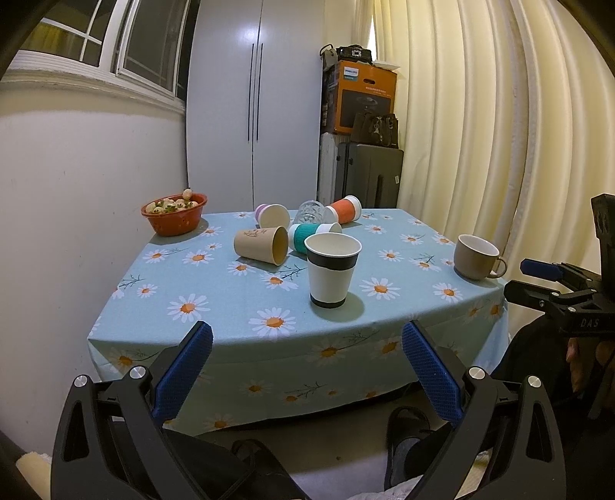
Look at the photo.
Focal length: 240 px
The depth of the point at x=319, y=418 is 54.3 cm.
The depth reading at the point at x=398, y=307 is 34.1 cm.
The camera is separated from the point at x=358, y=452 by 44.8 cm.
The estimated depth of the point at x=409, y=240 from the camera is 57.6 cm.
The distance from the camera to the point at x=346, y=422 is 53.3 cm.
